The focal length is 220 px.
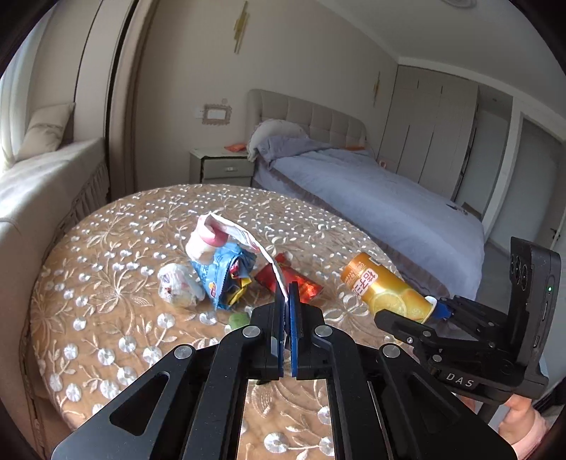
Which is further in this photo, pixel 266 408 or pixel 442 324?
pixel 442 324

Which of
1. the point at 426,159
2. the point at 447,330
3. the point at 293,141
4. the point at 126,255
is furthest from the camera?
the point at 426,159

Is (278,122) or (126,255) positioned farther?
(278,122)

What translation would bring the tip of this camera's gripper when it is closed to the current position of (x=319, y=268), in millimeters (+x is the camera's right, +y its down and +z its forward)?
(67, 24, 271)

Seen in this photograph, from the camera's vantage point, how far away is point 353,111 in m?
2.559

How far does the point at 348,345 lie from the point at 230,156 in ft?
5.783

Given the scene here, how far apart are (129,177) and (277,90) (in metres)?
1.620

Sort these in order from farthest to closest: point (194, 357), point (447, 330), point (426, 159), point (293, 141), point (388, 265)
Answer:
point (426, 159)
point (293, 141)
point (447, 330)
point (388, 265)
point (194, 357)

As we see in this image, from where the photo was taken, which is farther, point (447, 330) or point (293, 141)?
point (293, 141)

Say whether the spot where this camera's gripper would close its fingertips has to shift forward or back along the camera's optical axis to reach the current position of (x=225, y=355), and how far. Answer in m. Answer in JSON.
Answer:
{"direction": "back", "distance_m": 0.067}

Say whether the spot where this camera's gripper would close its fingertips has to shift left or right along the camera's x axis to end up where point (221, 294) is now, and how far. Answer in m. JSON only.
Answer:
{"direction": "left", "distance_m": 0.077}

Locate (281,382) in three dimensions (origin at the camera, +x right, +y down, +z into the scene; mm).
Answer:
(-3, 160, 201)

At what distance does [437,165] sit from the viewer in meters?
2.596

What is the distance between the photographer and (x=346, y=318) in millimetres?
301

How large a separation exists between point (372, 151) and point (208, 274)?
3.329m

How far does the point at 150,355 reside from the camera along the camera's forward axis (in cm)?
18.7

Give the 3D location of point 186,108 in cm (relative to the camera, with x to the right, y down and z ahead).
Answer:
(-82.6, -109.4, 148.4)

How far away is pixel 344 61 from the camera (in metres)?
2.030

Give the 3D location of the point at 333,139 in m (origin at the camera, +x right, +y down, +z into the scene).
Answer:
(0.600, -1.195, 2.439)

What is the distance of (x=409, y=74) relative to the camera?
2439 millimetres

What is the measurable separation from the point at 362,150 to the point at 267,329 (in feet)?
10.116

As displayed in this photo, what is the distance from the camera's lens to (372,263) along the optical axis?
0.599ft

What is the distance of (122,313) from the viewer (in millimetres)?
220

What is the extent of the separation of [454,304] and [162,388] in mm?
229

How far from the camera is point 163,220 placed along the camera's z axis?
0.437 metres

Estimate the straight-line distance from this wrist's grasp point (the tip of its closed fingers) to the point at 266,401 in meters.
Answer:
0.145

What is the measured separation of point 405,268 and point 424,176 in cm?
274.8
